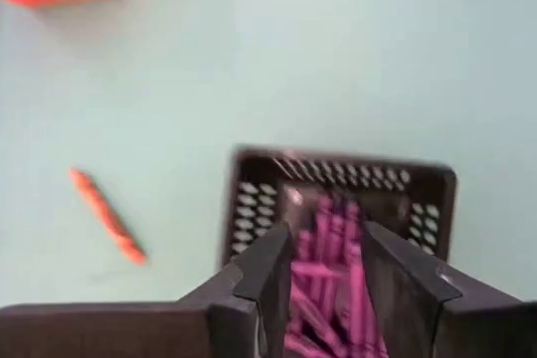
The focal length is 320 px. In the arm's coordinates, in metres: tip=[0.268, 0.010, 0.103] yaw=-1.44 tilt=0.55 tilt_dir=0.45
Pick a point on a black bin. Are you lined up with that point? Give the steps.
Black bin: at (338, 203)
Where the gripper would land: (342, 238)
Offset right in the image ~ -0.001 m
Offset up in the image ~ 0.022 m
Image right, in the arm's axes = (cos(yaw), sin(yaw)) = (cos(-1.44), sin(-1.44)) = (0.130, -0.991)
Image up, in the arm's axes = (-sin(yaw), cos(yaw)) = (0.991, 0.130)
Move = offset right * image right + offset up * image up = -0.001 * (0.130, -0.991) + 0.022 * (0.991, 0.130) = (0.022, 0.004) m
Target = tip + move = (0.268, 0.010) + (0.022, 0.004) = (0.290, 0.014) m
Length of the move = sqrt(0.022**2 + 0.004**2) = 0.022 m
Lined up (within 0.02 m)? 0.022 >= 0.02, so no
